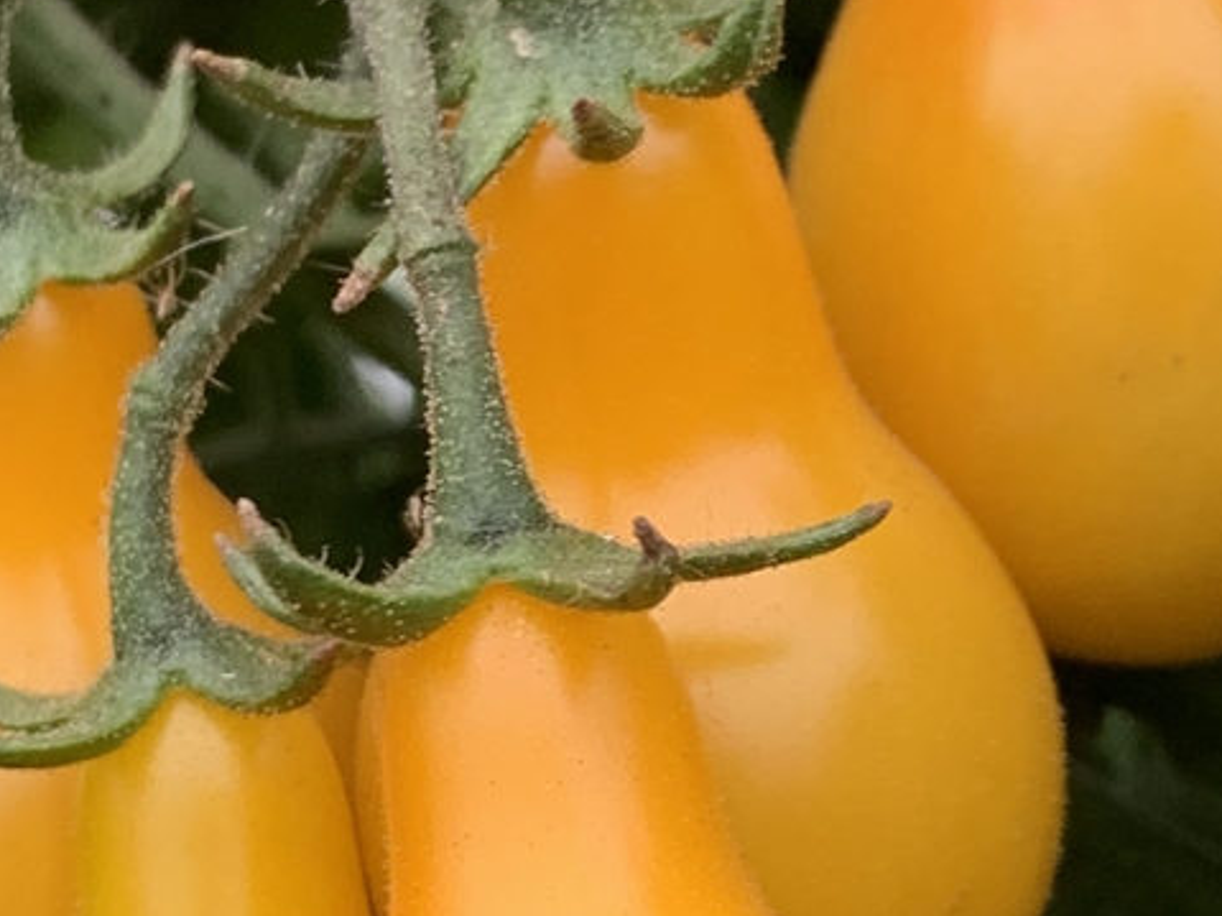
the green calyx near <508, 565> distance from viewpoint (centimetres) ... 14
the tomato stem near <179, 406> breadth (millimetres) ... 3
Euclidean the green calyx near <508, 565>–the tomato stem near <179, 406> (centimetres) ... 2
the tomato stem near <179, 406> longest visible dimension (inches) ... 1
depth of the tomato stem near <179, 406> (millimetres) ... 152
